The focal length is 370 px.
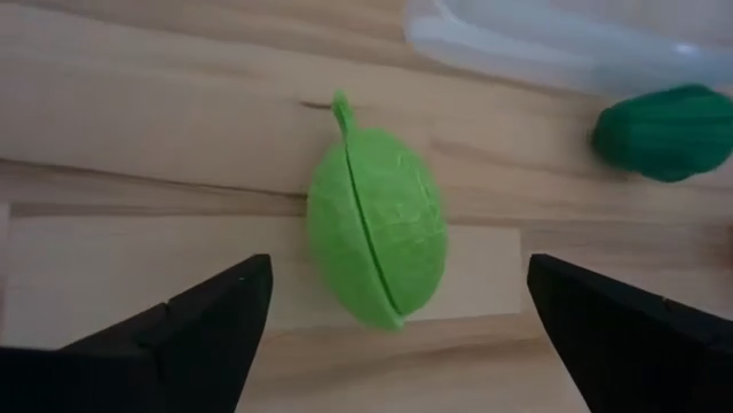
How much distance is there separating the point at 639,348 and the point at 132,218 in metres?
0.15

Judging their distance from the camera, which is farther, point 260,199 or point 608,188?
point 608,188

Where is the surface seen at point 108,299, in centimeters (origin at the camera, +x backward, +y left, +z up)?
(-13.0, 9.2, -3.2)

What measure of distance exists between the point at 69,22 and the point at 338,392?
0.17 metres

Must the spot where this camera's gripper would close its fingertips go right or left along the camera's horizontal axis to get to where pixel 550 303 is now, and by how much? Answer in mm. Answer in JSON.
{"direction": "right", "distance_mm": 37}

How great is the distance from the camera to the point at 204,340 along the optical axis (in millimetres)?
71

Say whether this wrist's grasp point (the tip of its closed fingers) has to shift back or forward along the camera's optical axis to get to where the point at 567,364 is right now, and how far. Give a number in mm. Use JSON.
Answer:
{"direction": "back", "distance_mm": 19}

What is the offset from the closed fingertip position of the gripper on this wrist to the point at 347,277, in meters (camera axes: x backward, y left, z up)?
(-0.009, 0.017, -0.002)

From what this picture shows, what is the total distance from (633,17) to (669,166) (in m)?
0.10

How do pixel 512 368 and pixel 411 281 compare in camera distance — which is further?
pixel 512 368

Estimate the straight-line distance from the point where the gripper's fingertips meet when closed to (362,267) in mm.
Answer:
13

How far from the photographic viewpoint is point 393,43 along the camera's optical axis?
0.17 metres

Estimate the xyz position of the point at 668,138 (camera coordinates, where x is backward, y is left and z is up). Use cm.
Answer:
(-17.0, -13.9, 3.3)

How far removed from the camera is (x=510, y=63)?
0.18m

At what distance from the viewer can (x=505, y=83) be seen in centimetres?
18.4

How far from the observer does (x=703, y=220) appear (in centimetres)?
22.3

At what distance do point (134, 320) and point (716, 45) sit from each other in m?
0.33

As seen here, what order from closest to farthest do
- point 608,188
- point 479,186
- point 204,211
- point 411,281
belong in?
point 411,281 → point 204,211 → point 479,186 → point 608,188

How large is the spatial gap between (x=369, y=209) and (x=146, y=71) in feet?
0.33

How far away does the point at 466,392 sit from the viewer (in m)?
0.17

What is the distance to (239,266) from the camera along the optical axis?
0.10m

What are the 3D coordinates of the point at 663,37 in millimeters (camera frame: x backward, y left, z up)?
(-219, -176, 103)

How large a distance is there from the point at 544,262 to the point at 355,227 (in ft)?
0.18

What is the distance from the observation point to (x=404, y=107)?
6.57 inches

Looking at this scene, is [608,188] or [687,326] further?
[608,188]

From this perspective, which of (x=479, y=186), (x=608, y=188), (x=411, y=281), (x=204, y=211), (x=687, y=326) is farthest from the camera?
(x=608, y=188)

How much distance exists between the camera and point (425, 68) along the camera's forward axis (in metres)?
0.17
